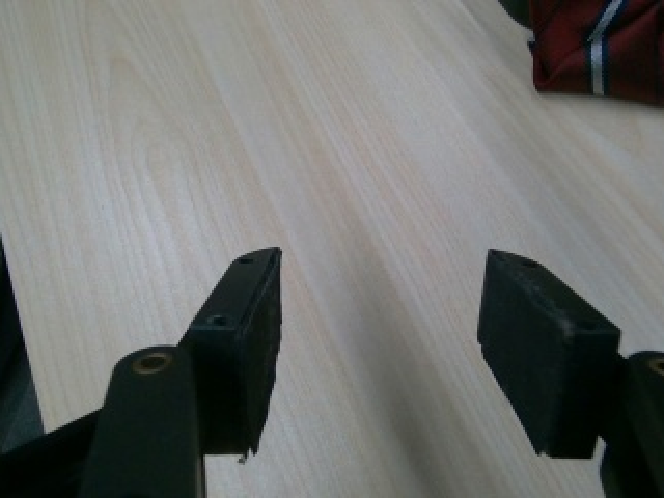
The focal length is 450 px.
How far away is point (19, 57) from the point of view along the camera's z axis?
21.2 centimetres

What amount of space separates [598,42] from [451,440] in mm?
148

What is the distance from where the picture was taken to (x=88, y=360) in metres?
0.166

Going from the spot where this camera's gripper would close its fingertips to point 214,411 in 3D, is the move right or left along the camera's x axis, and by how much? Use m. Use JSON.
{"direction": "left", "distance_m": 0.030}

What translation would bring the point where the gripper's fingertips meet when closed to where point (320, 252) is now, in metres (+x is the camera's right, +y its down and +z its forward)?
(-0.014, -0.005, 0.055)

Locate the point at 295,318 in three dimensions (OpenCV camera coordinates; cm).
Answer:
(-1.3, 2.5, 16.2)

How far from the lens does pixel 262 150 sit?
7.17 inches

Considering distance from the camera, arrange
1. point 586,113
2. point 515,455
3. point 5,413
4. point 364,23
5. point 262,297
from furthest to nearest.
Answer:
point 5,413, point 364,23, point 586,113, point 515,455, point 262,297

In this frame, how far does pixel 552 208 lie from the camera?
6.40 inches

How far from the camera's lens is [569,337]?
0.068m

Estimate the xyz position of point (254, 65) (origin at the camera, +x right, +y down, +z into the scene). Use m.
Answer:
(-0.033, -0.079, 0.194)

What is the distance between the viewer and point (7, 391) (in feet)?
0.815

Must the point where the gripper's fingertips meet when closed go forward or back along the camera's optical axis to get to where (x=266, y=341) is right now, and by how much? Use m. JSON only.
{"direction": "back", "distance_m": 0.022}

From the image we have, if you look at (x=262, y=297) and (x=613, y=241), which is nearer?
(x=262, y=297)

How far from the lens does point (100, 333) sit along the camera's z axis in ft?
0.553

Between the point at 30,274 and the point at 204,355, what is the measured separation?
14.5 centimetres

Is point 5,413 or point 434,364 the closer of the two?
point 434,364

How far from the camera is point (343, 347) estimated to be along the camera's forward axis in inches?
6.19

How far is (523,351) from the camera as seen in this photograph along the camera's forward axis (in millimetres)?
82

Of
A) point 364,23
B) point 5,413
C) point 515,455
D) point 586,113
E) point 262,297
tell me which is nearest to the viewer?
point 262,297

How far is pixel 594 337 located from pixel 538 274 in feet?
0.068

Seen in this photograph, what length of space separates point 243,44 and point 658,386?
19.4cm

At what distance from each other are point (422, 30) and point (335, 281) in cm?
11.3

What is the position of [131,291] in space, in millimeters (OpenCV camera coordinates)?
(-76, 16, 172)

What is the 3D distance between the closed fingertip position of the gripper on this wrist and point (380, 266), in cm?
5.2

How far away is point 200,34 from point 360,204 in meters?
0.111

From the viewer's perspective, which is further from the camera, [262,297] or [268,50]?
[268,50]
